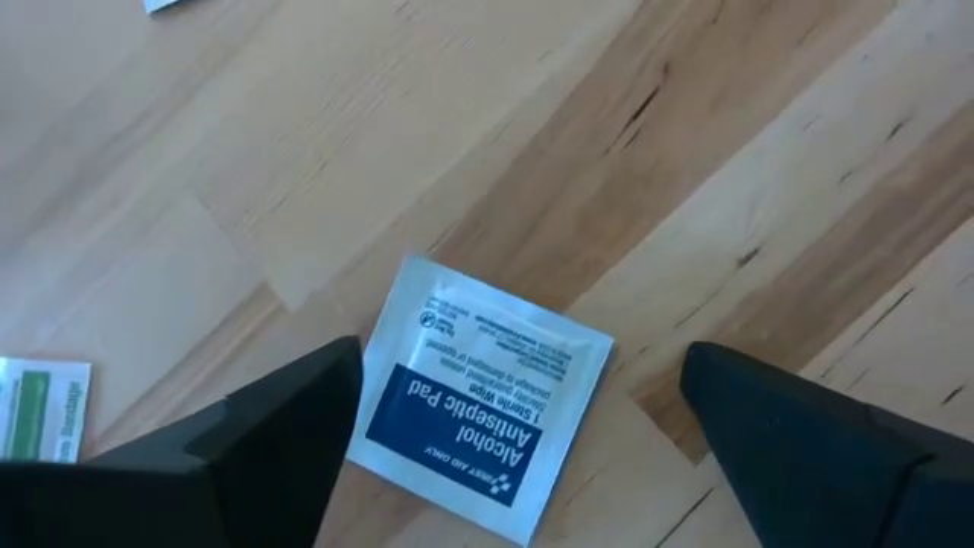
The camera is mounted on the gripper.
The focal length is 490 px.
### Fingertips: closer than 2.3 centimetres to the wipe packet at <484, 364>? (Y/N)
Y

